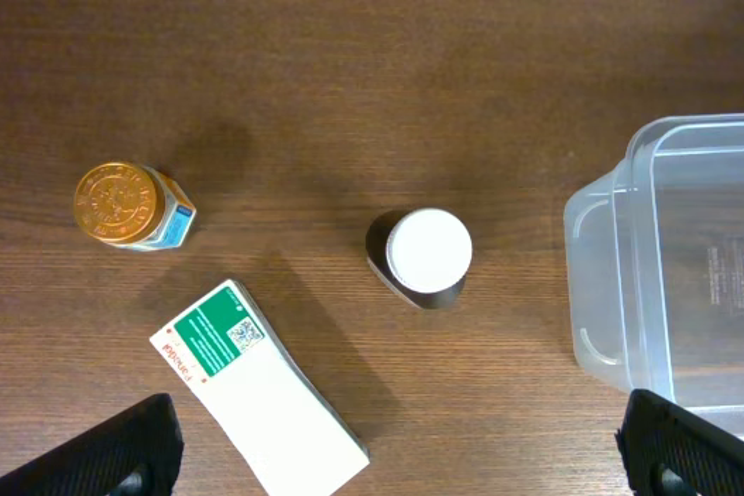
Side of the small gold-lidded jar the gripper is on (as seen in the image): right
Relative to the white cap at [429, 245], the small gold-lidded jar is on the left in the image.
